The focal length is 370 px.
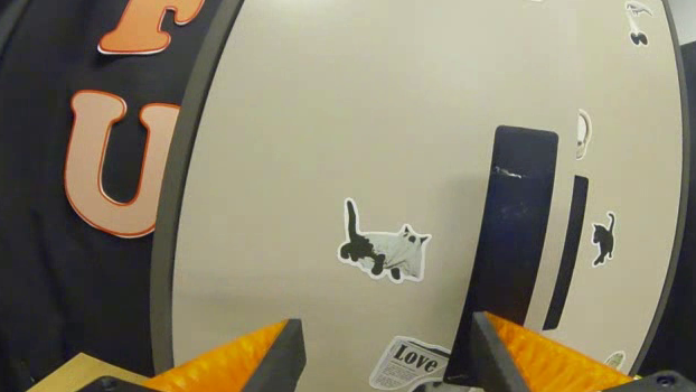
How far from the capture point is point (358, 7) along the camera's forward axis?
24.6 centimetres

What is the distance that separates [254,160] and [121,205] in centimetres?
54.8

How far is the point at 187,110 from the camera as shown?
0.238 m

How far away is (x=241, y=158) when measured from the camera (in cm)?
24.1

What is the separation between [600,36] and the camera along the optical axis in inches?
10.19

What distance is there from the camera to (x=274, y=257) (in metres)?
0.242

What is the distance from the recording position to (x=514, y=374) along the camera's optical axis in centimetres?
9.6

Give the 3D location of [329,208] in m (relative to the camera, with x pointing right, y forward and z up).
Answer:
(-0.013, 0.243, -0.010)

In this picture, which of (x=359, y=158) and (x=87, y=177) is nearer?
(x=359, y=158)

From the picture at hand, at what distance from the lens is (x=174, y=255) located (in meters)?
0.238

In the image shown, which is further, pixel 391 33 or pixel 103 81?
pixel 103 81

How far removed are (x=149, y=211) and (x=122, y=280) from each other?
0.628 ft

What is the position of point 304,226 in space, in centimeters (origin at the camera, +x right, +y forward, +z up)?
(-3.0, 24.3, -2.4)

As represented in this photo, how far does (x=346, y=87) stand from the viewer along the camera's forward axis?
24.4cm

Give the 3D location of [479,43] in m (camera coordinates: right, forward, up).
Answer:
(0.104, 0.249, 0.138)

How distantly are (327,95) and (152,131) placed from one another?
21.15 inches

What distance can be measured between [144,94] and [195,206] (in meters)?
0.546

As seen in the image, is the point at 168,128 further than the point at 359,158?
Yes

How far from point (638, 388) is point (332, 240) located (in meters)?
0.205

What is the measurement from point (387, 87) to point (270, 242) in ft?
0.489

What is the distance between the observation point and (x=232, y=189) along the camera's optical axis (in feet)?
0.790
